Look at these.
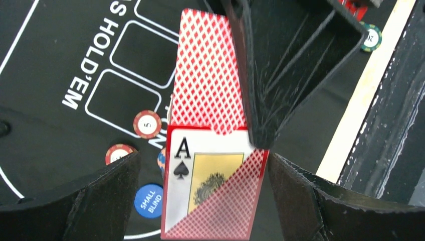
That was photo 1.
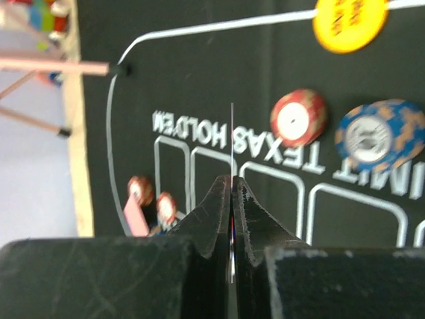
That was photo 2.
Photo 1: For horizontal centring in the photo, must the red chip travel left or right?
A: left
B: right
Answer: B
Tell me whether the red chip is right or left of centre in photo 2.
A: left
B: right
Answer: B
